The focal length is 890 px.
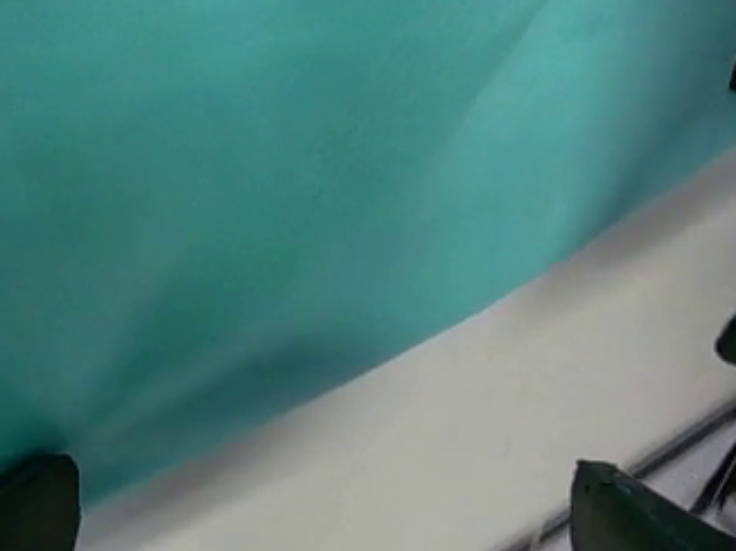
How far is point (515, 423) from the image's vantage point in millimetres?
268

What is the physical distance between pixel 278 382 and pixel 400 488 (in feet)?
0.263

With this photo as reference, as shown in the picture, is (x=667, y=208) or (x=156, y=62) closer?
(x=156, y=62)

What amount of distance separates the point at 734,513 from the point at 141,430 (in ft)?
1.452

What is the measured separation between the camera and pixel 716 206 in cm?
26.8

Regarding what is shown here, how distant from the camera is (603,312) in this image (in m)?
0.262

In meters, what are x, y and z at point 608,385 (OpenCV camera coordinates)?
(0.080, 0.037, 0.295)

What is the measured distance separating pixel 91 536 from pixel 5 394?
4.9cm

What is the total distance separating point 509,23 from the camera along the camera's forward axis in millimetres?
163

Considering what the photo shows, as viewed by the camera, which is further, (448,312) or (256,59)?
(448,312)

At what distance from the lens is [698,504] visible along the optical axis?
0.439 metres

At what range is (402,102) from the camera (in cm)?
15.7

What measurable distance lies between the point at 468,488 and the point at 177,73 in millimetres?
184

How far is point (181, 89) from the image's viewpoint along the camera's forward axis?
0.129 meters

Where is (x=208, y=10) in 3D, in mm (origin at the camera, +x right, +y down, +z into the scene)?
(-22, -36, 125)

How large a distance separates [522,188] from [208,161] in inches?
3.15

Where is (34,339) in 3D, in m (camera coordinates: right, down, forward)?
(-0.052, 0.010, 0.137)

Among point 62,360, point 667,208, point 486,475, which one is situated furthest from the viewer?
point 486,475

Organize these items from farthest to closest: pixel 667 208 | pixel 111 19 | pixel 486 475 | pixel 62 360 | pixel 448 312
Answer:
pixel 486 475
pixel 667 208
pixel 448 312
pixel 62 360
pixel 111 19

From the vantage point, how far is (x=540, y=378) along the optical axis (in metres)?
0.261

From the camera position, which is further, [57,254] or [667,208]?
[667,208]

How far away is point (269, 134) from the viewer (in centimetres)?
14.3
